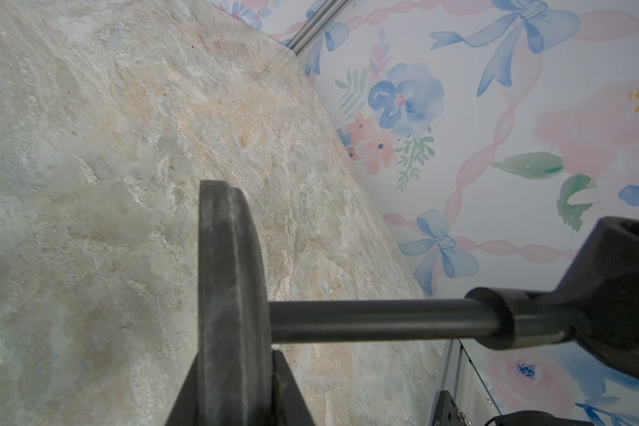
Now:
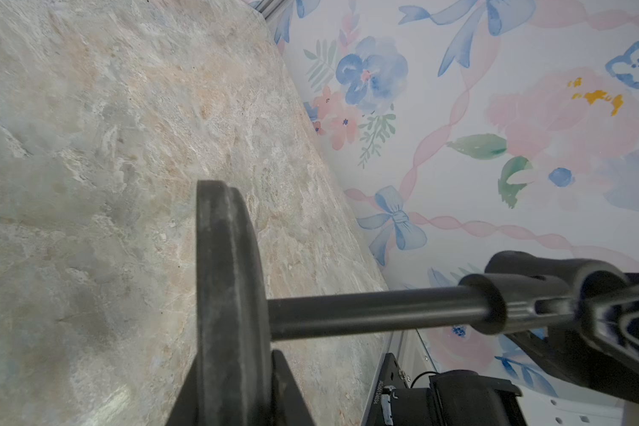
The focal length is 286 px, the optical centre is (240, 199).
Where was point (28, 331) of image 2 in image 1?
[97, 335]
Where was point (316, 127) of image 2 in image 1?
[350, 152]
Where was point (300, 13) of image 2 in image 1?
[329, 47]
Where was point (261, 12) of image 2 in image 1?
[292, 48]
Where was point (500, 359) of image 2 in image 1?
[582, 406]
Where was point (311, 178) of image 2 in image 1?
[347, 203]
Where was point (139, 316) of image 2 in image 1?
[189, 329]
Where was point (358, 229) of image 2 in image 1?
[400, 255]
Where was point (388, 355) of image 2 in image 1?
[443, 392]
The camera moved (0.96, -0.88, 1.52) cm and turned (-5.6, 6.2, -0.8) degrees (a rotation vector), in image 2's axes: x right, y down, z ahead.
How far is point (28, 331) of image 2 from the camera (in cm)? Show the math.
Same point in image 1: (97, 335)
Lens distortion: small, but non-square pixels can throw off triangulation
Estimated depth ~ 16.4 cm
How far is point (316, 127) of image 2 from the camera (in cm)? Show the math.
Same point in image 1: (350, 152)
Lens distortion: small
With the camera's turn undone = (350, 152) rotated by (5.6, -6.2, 0.8) degrees = (318, 126)
Shift in x = 318 - 316 = 2 px, too small to triangulate
Estimated depth ~ 70.9 cm
